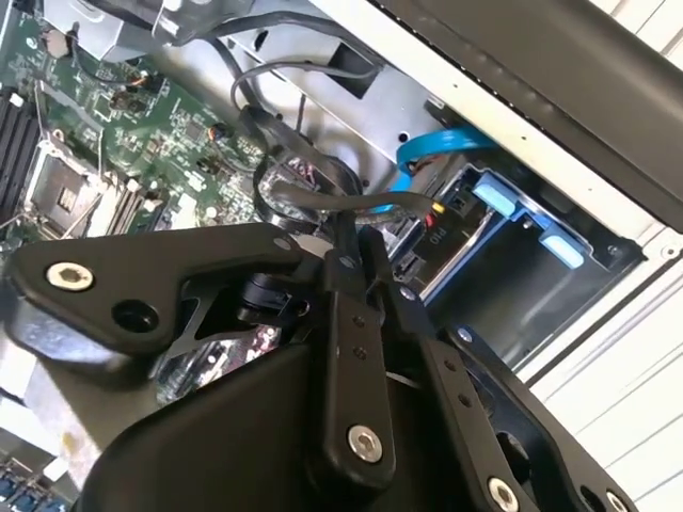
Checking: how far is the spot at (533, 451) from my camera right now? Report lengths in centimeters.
About 9.3 cm from the camera.
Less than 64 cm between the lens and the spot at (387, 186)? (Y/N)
Y
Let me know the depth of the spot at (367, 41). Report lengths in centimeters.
I'd estimate 14.0 cm.
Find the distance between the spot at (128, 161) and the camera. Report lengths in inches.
I'd estimate 13.6 in.
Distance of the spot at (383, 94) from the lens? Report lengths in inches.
It's 8.2 in away.
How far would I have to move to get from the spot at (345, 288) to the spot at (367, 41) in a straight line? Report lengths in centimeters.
Roughly 8.6 cm in a straight line.
